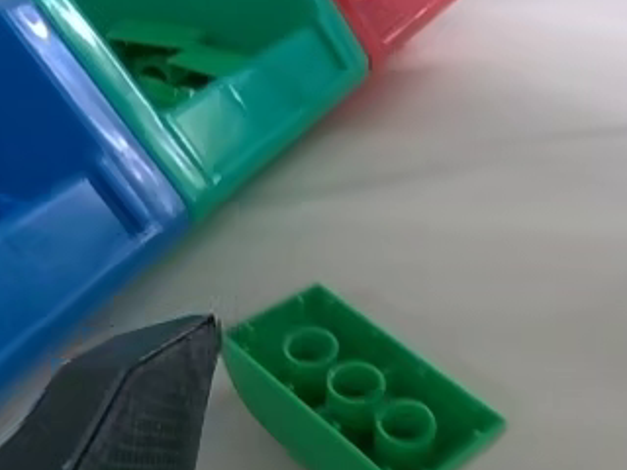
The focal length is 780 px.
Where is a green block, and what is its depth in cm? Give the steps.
Location: (351, 402)
Endpoints: (299, 459), (397, 343)
Apparent size = √((397 - 299)² + (459 - 343)²) = 152 px
Physical size ≈ 3.5 cm
Depth = focal length · physical size / apparent size = 780 · 3.5 / 152 = 18.0 cm
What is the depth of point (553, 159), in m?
0.309
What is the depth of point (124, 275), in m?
0.182
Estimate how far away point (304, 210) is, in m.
0.266
